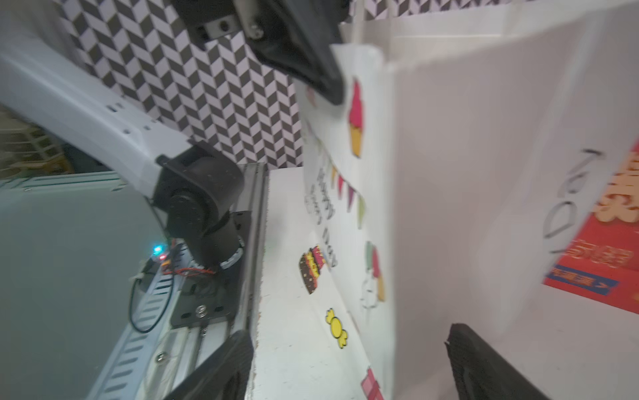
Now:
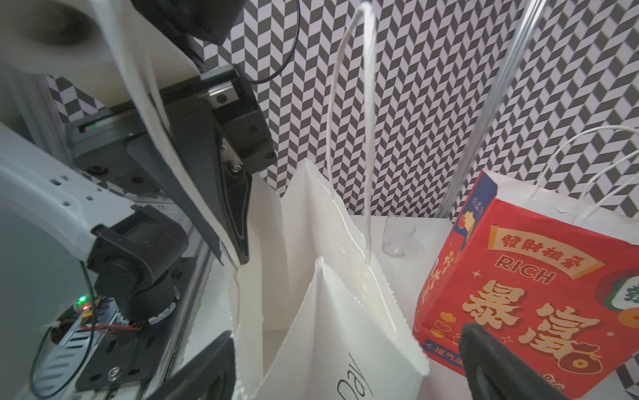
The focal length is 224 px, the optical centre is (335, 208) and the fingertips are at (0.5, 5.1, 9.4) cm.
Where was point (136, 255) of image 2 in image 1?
[202, 187]
